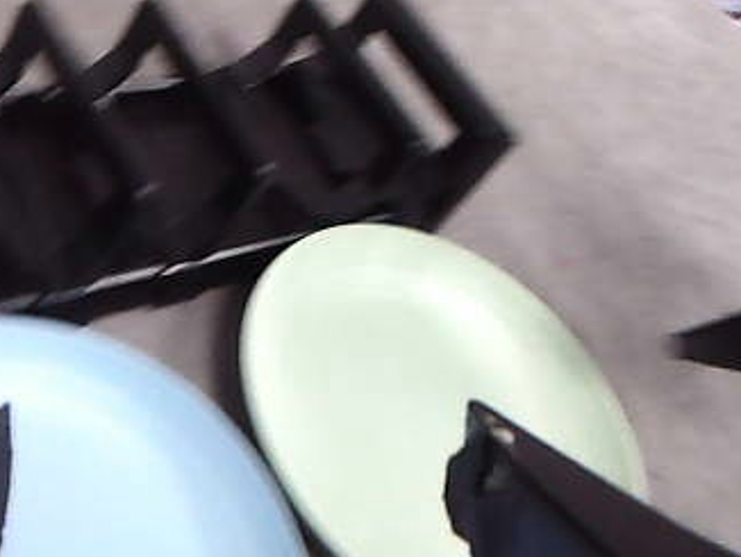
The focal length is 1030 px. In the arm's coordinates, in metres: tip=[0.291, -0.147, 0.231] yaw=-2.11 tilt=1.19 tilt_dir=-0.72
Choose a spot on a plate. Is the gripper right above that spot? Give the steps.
Plate: at (380, 326)
Spot straight below the gripper: below the image
Error right in the image ≈ 0.169 m
Error up in the image ≈ 0.245 m
Image right, in the arm's axes = (cos(yaw), sin(yaw)) = (cos(-2.11), sin(-2.11)) = (-0.513, -0.858)
Image up, in the arm's axes = (-sin(yaw), cos(yaw)) = (0.858, -0.513)
Move = error right * image right + error up * image up = 0.169 * (-0.513, -0.858) + 0.245 * (0.858, -0.513) = (0.124, -0.271) m
New position = tip + move = (0.291, -0.147) + (0.124, -0.271) = (0.415, -0.418) m
Length of the move = sqrt(0.124^2 + (-0.271)^2) = 0.298 m
Lined up (within 0.02 m)? 0.298 >= 0.02, so no
